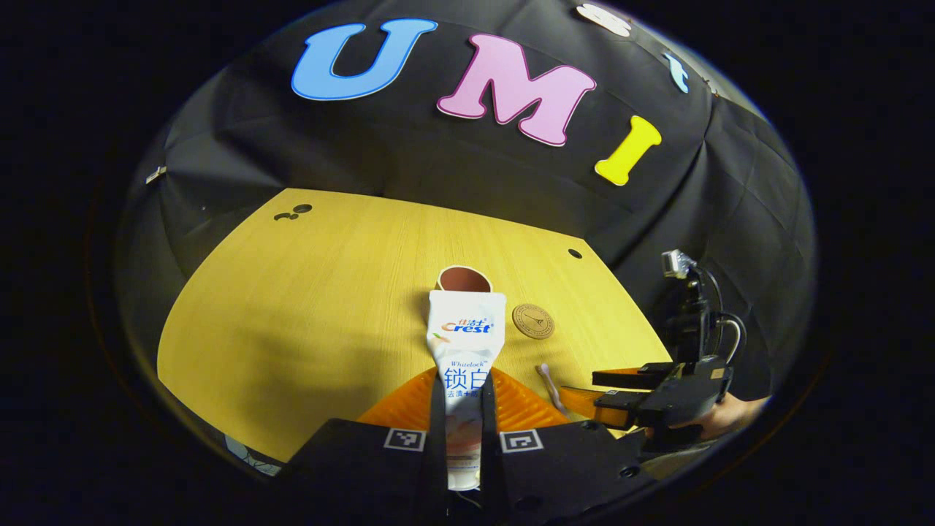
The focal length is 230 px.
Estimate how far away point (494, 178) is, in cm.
60.7
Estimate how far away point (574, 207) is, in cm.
70.1
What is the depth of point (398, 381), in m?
0.263
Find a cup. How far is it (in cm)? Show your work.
Pixel: (463, 278)
Edge pixels: (438, 279), (487, 279)
Size in the image = 487 - 438 = 49 px
Physical size ≈ 7.1 cm
Depth = focal length × physical size / size in the image = 230 × 7.1 / 49 = 33.3 cm
